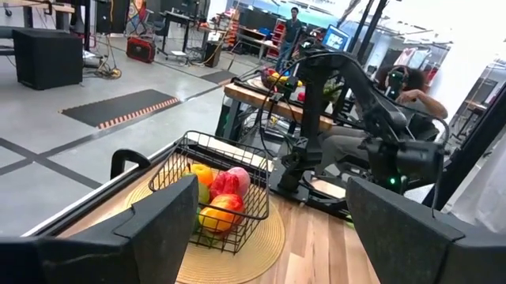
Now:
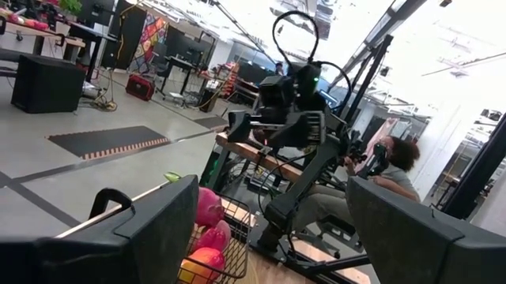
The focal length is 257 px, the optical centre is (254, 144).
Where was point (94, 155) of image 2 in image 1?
[109, 123]
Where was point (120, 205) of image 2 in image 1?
[137, 164]
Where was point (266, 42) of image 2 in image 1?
out of view
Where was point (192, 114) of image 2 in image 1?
[198, 71]
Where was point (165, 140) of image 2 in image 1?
[175, 101]
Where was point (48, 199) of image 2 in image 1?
[75, 169]
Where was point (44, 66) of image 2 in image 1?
[39, 39]
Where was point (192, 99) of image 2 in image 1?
[195, 55]
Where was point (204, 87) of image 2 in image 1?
[206, 41]
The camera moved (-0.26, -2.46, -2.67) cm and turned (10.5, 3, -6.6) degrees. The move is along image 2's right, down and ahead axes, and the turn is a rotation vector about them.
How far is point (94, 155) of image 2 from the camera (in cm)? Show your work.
In image 1: (109, 123)
Lens distortion: small
With the camera's turn undone = (109, 123) rotated by (-10.5, -3, 6.6) degrees = (92, 152)
Shift in y = 152 - 155 = -3 px, too small to triangulate
Estimated depth ≈ 247.6 cm
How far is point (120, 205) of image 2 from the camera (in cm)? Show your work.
In image 1: (137, 164)
Lens distortion: small
With the camera's turn undone = (137, 164) rotated by (-10.5, -3, 6.6) degrees = (112, 198)
Shift in x = 112 - 120 = -8 px, too small to triangulate
Estimated depth ≈ 65.5 cm
